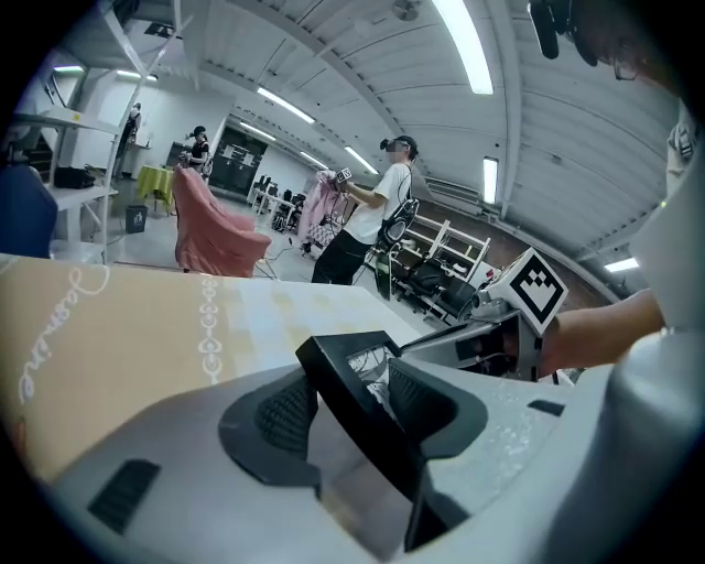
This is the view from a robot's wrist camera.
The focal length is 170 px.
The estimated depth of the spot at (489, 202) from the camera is 8 feet.
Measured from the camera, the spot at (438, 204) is 13 feet away.
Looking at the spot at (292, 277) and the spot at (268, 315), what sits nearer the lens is the spot at (268, 315).
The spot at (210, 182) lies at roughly 15 feet from the camera.
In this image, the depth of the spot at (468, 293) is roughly 9 feet.
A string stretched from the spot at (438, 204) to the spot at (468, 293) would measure 9 feet.
